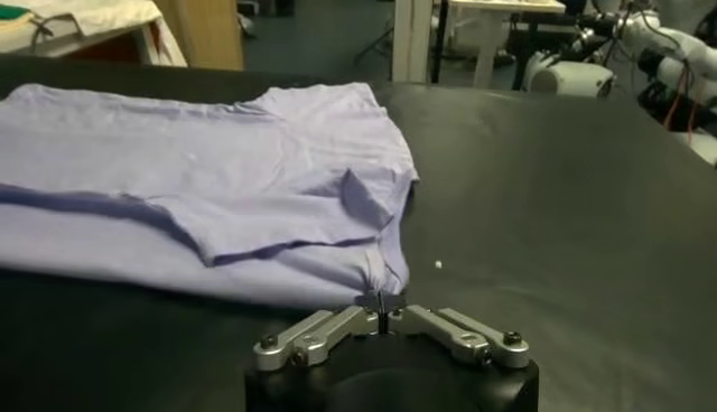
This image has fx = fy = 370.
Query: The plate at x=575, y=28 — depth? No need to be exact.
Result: Not in view
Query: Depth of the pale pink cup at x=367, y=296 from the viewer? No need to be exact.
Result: Pale pink cup not found
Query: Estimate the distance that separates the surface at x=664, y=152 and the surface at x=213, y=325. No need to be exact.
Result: Approximately 514 millimeters
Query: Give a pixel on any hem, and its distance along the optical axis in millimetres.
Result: x=390, y=278, 264 millimeters
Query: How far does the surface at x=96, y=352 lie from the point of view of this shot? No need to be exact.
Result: Approximately 222 millimeters
